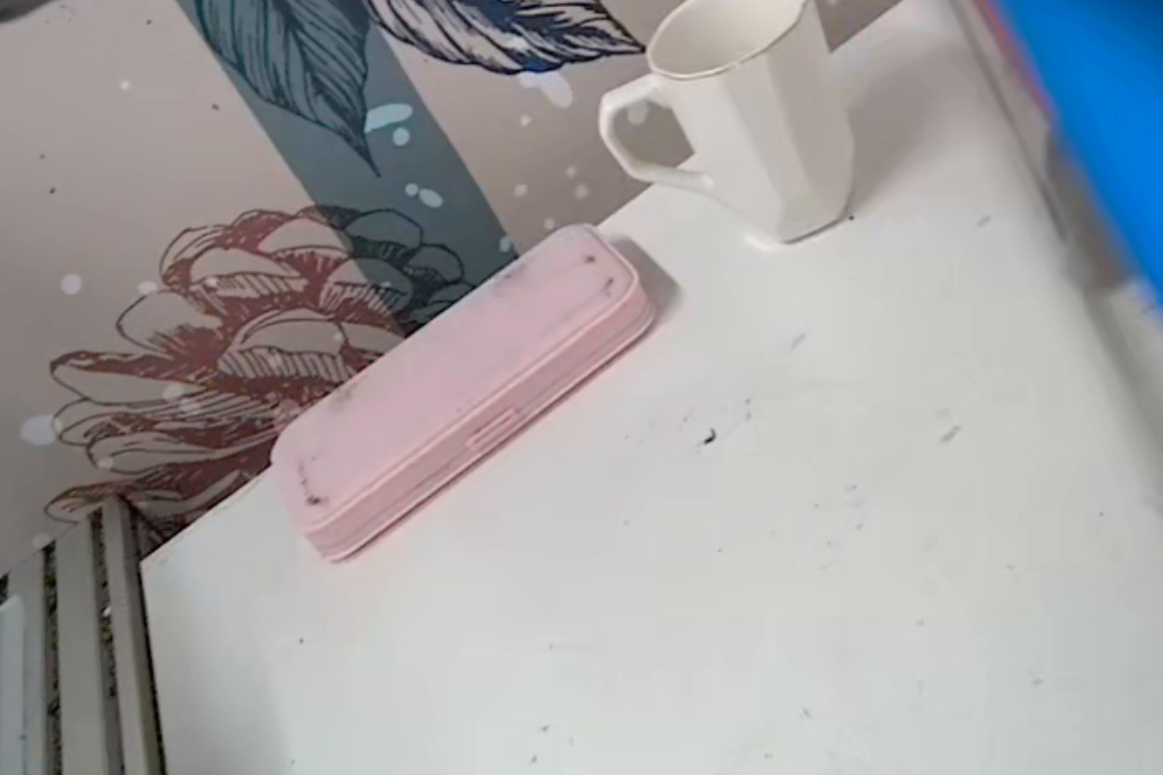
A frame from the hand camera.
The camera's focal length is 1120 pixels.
What's the overall length of the pink case?
A: 7.9 in
B: 5.3 in
C: 17.6 in
D: 11.8 in
A
Distance of the pink case from the lens?
A: 13.5 in
B: 22.3 in
B
What's the camera's distance to the white ceramic mug?
A: 41.2 in
B: 21.6 in
B
